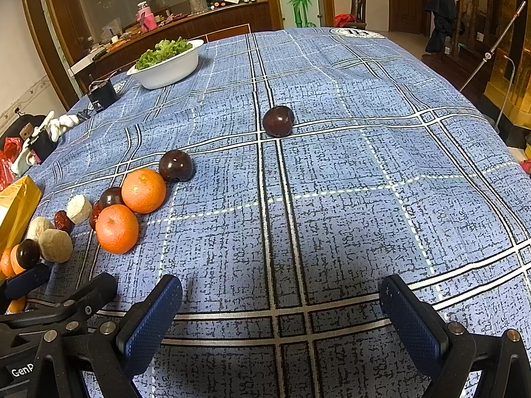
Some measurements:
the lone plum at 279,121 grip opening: 2.9 cm
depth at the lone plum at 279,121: 18.9 cm
